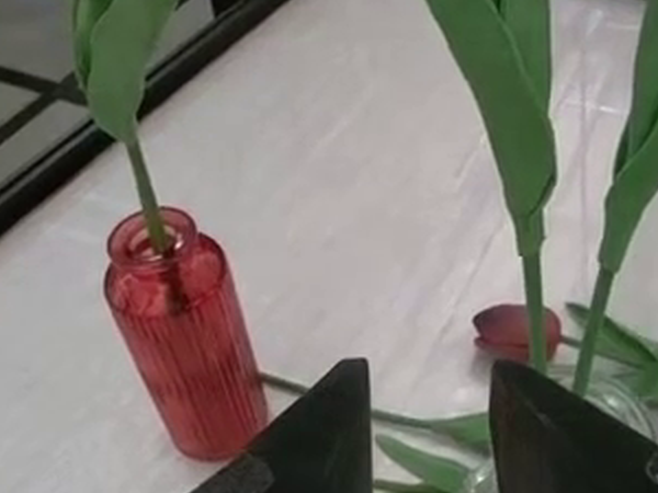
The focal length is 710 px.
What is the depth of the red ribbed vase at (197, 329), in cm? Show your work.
True size ≈ 5.0 cm
Edge pixels: (131, 356), (241, 313)
Apparent size = √((241 − 131)² + (356 − 313)²) = 118 px
Distance = focal length × true size ÷ apparent size = 710 × 5.0 ÷ 118 = 30.1 cm
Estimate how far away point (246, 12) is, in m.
0.655
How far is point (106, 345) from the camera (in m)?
0.413
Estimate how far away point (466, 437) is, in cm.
35.7
